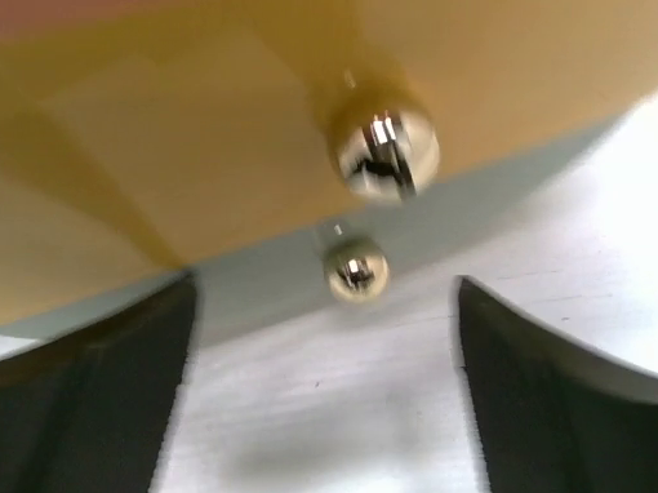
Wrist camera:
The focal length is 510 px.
Identify whichever of the shiny knob at pixel (382,147) and pixel (603,199) lies farther from the camera. Tell me briefly.
Answer: Probably pixel (603,199).
